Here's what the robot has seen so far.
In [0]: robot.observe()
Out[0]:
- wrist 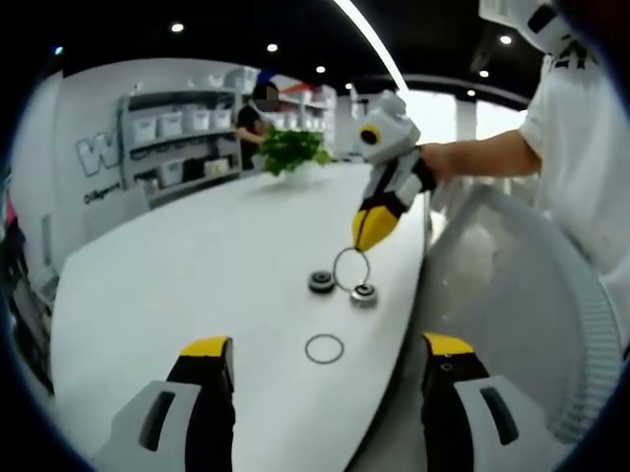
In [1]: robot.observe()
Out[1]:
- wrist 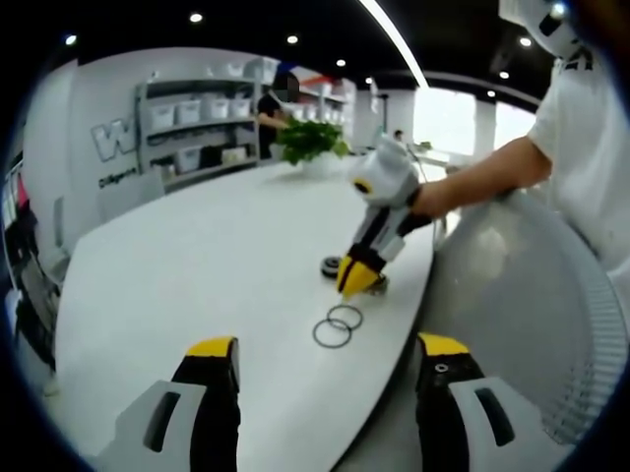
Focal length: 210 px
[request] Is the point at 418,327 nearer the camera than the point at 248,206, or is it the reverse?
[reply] point at 418,327
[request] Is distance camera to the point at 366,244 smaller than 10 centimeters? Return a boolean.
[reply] false
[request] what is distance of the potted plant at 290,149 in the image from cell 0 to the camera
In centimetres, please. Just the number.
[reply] 85.0
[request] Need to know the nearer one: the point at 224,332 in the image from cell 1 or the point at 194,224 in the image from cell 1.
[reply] point at 224,332 in the image from cell 1
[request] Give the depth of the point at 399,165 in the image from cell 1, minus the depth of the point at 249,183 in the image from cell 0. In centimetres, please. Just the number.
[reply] -94.1
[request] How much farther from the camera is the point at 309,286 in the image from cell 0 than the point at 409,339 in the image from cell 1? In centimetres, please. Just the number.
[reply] 7.8
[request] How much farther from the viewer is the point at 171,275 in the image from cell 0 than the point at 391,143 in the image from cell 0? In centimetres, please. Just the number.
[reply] 13.4
